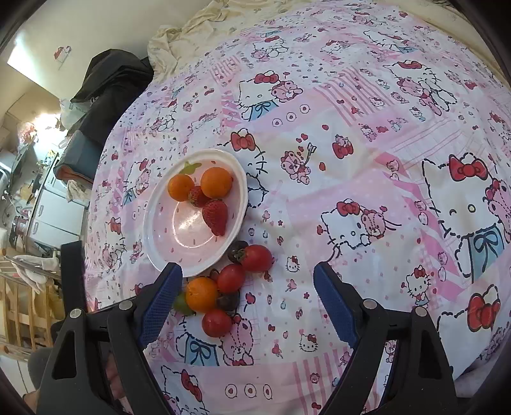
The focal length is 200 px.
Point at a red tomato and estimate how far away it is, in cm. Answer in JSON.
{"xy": [217, 323], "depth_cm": 18.0}
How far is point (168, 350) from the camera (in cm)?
19.5
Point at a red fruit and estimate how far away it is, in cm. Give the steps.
Pixel: (254, 258)
Edges: (237, 258), (272, 258)
Span in pixels = 272 − 237 = 35 px
True span ≈ 3.6 cm
Depth = focal length × true span / span in pixels = 200 × 3.6 / 35 = 20.6 cm
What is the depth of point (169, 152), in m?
0.37
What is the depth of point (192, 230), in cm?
28.7
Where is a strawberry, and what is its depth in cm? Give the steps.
Pixel: (215, 209)
Edges: (214, 199), (214, 234)
Span in pixels = 234 − 199 = 35 px
True span ≈ 4.5 cm
Depth = focal length × true span / span in pixels = 200 × 4.5 / 35 = 25.7 cm
